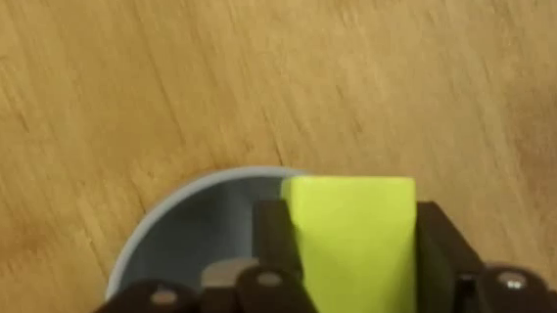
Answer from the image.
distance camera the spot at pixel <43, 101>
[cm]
roughly 23.4 cm
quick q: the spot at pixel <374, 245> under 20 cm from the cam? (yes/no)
yes
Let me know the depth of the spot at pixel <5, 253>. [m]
roughly 0.235 m
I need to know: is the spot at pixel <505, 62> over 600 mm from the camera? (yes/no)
no
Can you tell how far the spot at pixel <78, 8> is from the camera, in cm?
roughly 23.4 cm
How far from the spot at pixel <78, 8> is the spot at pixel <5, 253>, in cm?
roughly 8.6 cm
